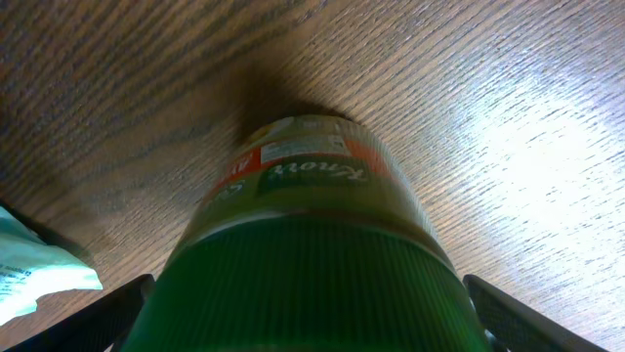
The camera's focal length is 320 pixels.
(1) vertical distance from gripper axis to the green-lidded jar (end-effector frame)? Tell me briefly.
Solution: Roughly 1.6 in up.
